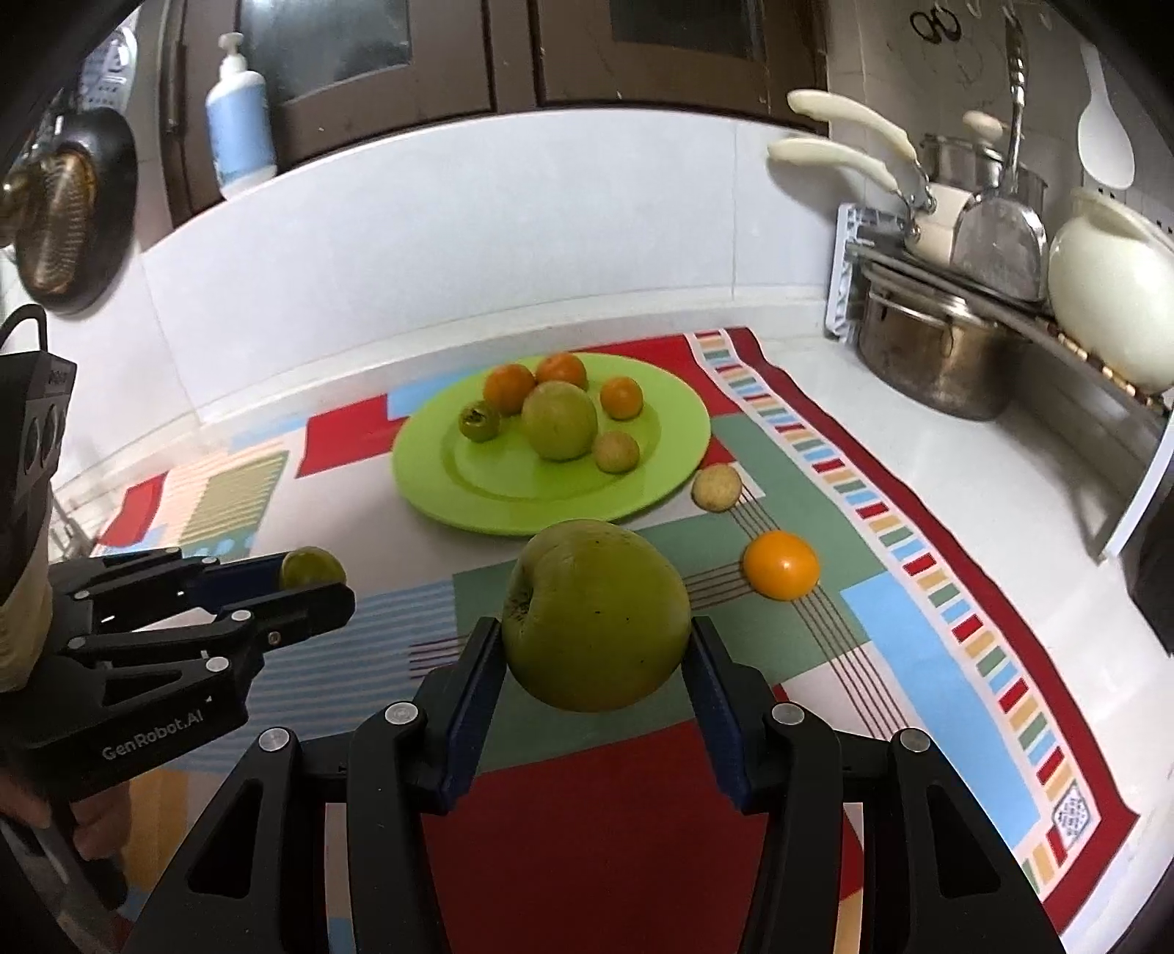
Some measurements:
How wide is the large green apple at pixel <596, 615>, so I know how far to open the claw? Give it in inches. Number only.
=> 1.8
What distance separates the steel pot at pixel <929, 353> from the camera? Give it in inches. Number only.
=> 12.3
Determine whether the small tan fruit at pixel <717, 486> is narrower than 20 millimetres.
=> no
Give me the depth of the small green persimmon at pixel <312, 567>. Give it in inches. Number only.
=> 5.7
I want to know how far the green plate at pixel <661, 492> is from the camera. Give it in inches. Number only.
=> 9.5
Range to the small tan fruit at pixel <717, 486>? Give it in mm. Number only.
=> 245
